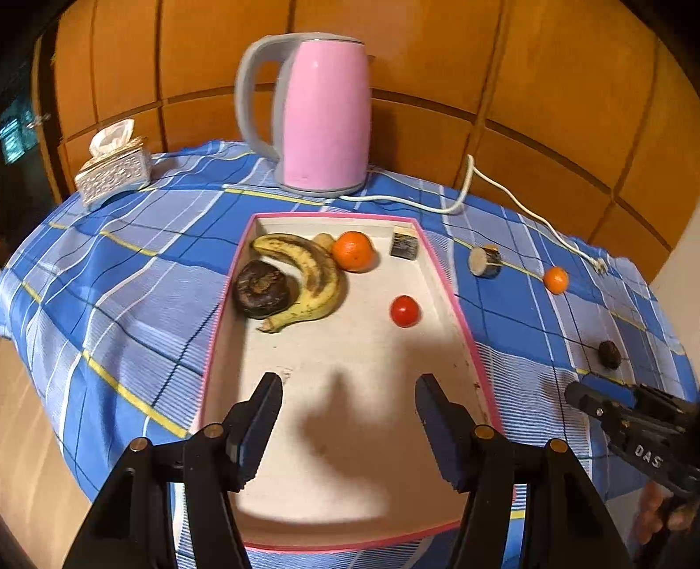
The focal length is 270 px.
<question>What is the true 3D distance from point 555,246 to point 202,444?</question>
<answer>583mm</answer>
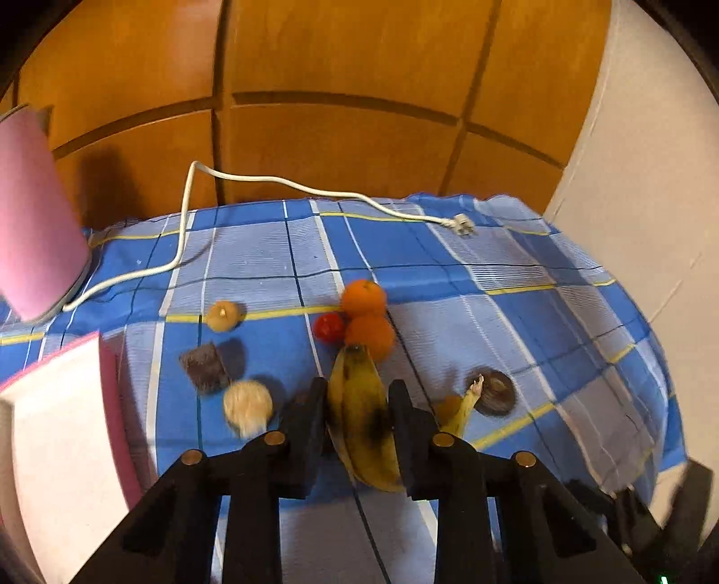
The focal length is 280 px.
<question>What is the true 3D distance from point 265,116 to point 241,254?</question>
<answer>201mm</answer>
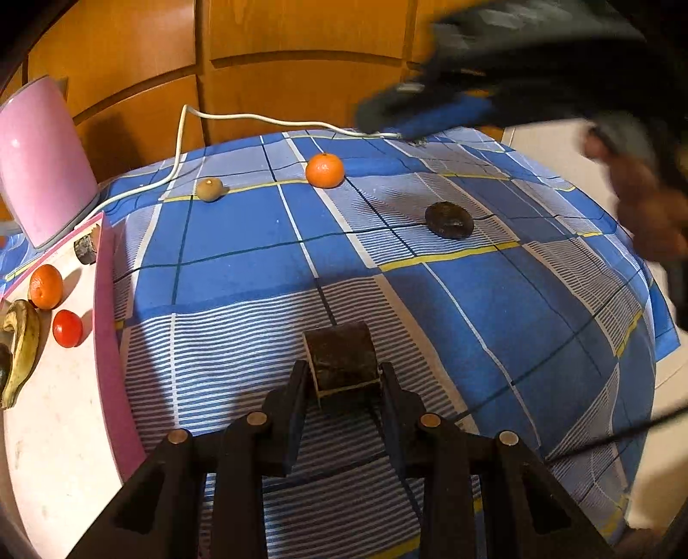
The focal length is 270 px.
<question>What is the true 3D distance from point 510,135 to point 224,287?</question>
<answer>838mm</answer>
